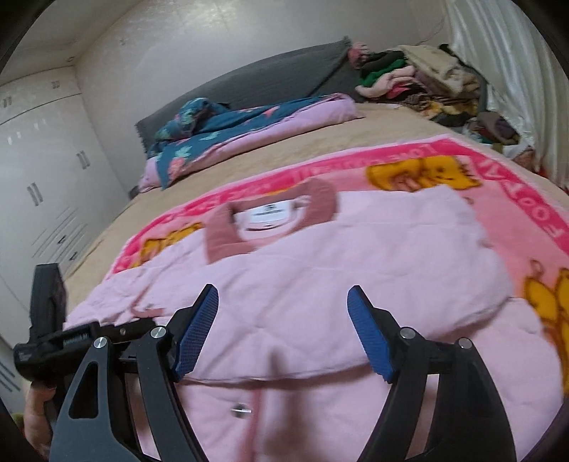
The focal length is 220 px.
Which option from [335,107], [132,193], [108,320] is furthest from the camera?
[132,193]

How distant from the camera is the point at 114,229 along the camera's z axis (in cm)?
96.6

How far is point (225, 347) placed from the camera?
160 mm

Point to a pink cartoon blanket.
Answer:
(516,227)

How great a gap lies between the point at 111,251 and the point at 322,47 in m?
2.123

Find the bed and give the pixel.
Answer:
(249, 171)

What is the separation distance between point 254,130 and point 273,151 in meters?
0.279

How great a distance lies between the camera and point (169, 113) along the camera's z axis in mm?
1612

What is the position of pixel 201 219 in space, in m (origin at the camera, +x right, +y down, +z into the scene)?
(-0.202, -0.034, 0.512)

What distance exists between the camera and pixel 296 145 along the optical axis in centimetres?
86.6

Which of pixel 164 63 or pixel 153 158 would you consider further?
pixel 164 63

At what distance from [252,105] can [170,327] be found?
1.896 metres

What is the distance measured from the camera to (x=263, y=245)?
12.05 inches

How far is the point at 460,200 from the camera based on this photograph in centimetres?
20.3

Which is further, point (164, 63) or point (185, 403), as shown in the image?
point (164, 63)

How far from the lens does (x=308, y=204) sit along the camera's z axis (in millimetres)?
338

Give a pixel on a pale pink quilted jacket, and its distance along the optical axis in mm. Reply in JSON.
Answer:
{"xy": [320, 284], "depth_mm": 183}

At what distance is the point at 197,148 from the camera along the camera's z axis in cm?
109.7

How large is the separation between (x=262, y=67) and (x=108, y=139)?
1995mm

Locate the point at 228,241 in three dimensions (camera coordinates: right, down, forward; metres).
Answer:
(-0.086, 0.012, 0.333)
